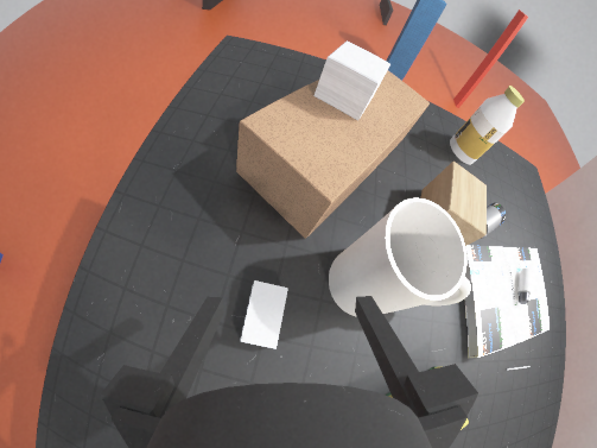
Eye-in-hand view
[INFO] z offset the battery at (x=494, y=216) from the block at (x=264, y=315): 91 mm
[INFO] the cube at (x=350, y=79) depth estimate: 200 mm
[INFO] the box at (x=321, y=149) camera distance: 208 mm
[INFO] more remote of the book at (x=500, y=298) and the mug at (x=416, y=254): the book
